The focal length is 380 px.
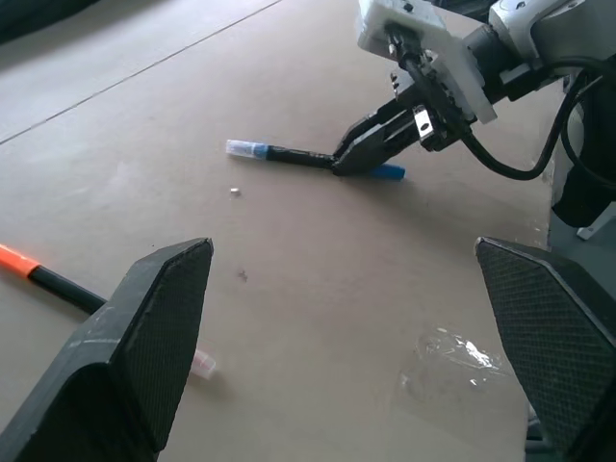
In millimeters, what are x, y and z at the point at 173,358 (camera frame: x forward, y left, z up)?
(73, 26, -25)

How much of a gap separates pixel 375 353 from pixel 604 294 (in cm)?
15.3

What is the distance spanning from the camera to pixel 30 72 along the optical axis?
31.0cm

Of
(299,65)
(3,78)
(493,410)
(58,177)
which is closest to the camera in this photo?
(493,410)

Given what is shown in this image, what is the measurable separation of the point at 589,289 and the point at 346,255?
0.603ft

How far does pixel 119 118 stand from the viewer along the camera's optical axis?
0.294 metres

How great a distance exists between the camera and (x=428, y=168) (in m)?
0.323

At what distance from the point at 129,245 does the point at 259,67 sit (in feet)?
0.796

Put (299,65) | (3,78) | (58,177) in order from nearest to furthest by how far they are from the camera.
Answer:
(58,177)
(3,78)
(299,65)

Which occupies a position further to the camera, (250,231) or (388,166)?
(388,166)

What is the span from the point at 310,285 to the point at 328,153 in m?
0.130

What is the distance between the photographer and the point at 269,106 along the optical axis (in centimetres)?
34.2

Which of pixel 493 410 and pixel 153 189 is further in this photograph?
pixel 153 189

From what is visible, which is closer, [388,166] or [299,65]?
[388,166]

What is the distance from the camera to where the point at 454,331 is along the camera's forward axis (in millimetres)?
227

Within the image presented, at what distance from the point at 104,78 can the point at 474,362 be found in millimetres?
359

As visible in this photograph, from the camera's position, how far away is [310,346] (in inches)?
8.03

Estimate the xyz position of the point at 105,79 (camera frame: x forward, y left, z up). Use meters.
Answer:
(0.324, 0.175, 0.132)

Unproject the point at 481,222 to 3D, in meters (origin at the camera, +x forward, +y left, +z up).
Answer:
(0.291, -0.133, 0.007)

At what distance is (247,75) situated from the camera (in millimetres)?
369

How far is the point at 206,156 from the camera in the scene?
0.937 feet

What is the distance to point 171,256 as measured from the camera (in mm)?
81

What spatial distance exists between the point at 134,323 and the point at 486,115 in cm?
24.3
